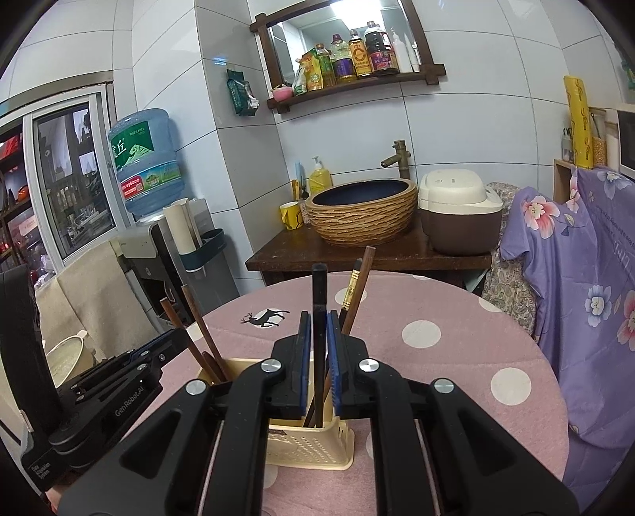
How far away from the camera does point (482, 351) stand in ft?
0.997

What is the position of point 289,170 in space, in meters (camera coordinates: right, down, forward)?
(-0.137, -0.415, 1.119)

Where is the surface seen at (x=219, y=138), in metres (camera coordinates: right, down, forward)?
(-0.340, -0.407, 0.723)

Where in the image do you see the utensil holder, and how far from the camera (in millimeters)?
(318, 445), 160 millimeters

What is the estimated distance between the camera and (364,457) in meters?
0.218

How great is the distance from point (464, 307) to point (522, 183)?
80.4cm

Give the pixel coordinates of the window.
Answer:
(68, 179)

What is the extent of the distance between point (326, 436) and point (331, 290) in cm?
42.7

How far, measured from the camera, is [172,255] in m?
0.723

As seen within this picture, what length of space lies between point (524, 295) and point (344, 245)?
22.53 inches

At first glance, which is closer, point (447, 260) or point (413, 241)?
point (447, 260)

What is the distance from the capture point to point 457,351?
1.065 feet

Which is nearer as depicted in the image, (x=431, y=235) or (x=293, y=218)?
(x=431, y=235)

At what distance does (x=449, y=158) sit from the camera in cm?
84.2

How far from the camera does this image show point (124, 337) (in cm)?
76.4

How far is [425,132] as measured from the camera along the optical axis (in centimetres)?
82.7

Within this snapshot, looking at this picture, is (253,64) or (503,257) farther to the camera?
(253,64)

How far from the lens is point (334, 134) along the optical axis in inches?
38.10

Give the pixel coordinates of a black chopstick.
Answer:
(320, 294)

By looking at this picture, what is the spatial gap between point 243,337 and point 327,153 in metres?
0.853
